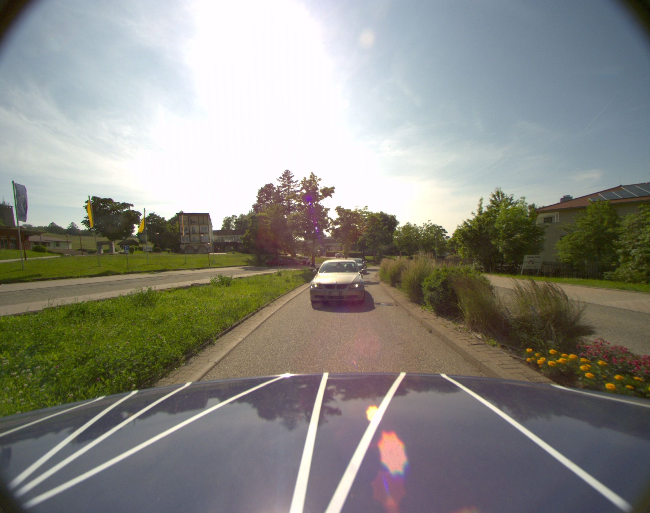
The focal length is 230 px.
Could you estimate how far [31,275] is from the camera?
1813 cm

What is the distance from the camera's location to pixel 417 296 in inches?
252

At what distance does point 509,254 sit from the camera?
48.0ft

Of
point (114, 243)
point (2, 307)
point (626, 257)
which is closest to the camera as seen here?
point (2, 307)

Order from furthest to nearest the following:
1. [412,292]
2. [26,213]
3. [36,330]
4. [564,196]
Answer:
[564,196] → [26,213] → [412,292] → [36,330]

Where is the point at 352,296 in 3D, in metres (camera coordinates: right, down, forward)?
(0.85, 1.23, 7.50)

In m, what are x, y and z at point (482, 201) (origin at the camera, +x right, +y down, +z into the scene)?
(11.46, -4.23, 16.75)

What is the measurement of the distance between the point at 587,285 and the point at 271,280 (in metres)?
14.5

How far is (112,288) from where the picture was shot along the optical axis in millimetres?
13942

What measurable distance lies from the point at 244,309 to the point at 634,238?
49.4ft

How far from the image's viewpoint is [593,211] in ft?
72.5

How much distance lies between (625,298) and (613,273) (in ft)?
18.7

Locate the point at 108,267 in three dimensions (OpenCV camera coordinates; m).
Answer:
(-22.87, 0.93, 24.00)

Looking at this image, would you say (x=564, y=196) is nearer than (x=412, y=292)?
No

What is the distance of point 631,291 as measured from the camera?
820cm

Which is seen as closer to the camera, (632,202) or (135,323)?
(135,323)

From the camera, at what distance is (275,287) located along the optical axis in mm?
10150

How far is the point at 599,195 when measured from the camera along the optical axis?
3026 cm

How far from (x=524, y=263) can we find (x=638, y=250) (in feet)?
13.7

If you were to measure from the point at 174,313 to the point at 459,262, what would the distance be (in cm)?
2172

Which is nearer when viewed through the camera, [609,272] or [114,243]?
[609,272]

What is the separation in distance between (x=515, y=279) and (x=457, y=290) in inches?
502

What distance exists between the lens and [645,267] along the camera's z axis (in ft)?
28.0
